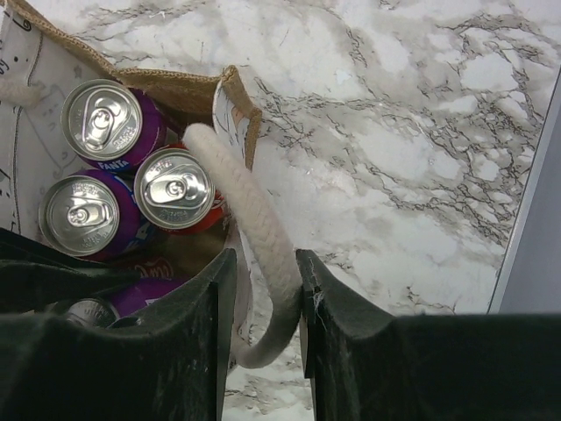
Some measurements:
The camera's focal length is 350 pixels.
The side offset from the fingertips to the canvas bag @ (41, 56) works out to 13.3 cm left.
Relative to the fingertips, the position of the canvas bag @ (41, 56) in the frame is higher.
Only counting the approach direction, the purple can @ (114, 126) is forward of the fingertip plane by 10.9 cm.
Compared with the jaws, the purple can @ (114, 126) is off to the left.
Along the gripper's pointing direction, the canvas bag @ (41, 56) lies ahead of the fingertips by 12.0 cm.
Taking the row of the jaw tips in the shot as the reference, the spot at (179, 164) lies above it.
